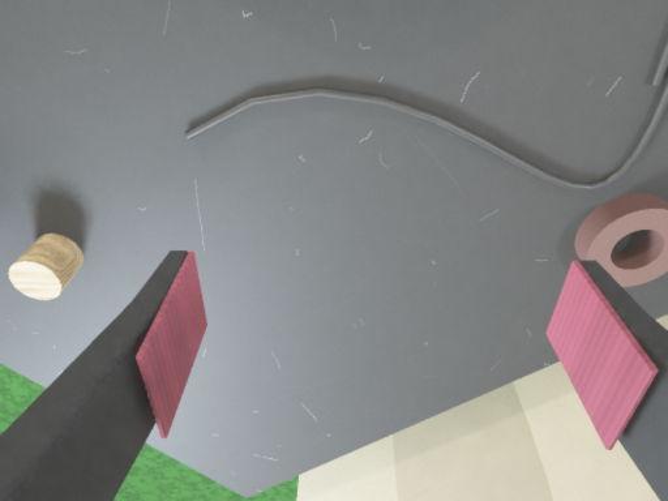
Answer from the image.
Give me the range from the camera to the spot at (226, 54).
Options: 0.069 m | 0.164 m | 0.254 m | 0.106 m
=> 0.254 m
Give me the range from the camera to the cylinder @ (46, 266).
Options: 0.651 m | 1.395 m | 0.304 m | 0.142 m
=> 0.304 m
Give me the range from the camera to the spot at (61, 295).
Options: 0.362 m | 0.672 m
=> 0.362 m
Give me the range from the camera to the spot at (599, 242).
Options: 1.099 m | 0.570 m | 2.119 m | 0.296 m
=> 0.296 m
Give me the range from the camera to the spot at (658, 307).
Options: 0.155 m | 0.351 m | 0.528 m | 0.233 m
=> 0.351 m
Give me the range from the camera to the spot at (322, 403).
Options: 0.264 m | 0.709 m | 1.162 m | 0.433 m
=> 0.433 m
